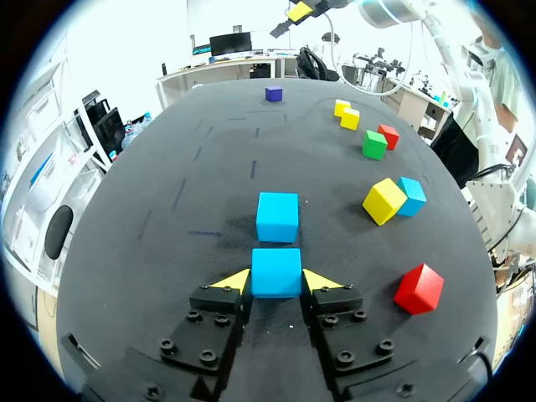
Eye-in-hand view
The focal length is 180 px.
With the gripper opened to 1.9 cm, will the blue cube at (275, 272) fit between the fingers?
No
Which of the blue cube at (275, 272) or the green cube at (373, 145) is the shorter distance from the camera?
The blue cube
